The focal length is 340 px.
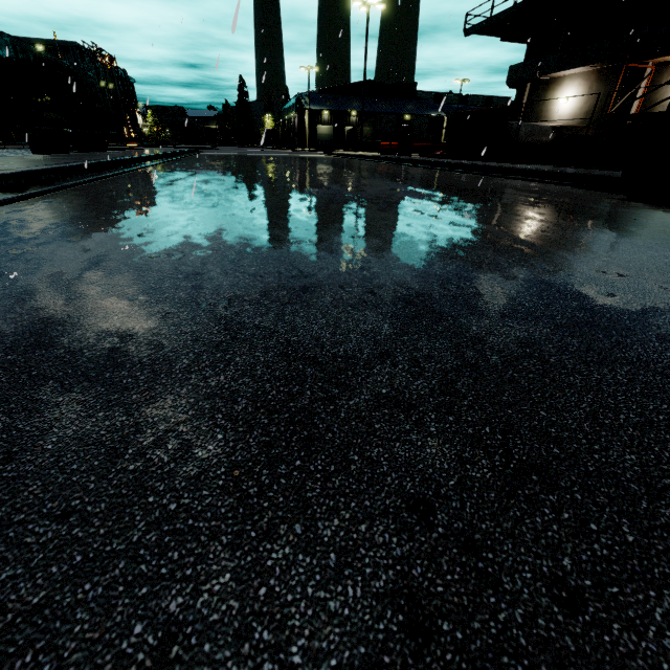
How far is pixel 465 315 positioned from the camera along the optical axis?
166cm

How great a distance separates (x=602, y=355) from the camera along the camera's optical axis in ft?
4.47

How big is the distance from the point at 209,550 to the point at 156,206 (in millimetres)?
4577

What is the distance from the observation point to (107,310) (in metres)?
1.62

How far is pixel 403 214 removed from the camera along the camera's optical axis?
13.8ft

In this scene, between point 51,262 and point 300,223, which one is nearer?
point 51,262

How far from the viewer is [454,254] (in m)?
2.62

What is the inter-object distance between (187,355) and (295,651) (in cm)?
100

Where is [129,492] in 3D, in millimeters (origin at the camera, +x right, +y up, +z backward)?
(-480, -368, -782)

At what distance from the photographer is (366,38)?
26.1m

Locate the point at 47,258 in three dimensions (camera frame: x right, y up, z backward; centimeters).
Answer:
(-198, 53, -231)

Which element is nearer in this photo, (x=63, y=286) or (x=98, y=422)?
(x=98, y=422)

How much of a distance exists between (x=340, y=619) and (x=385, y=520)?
204 mm

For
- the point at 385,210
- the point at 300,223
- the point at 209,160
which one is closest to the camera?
the point at 300,223

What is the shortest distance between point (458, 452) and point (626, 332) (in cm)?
124

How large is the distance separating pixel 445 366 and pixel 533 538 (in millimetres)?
635

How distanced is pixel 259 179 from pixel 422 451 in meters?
8.28

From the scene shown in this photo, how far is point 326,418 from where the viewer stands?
101 centimetres

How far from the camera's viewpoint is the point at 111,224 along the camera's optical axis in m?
3.28

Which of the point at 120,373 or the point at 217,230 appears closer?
the point at 120,373

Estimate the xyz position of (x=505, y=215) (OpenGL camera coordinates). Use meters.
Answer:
(2.19, 1.54, -4.30)

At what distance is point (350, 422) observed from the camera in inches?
39.3

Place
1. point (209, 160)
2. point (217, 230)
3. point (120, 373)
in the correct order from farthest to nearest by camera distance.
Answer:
point (209, 160), point (217, 230), point (120, 373)
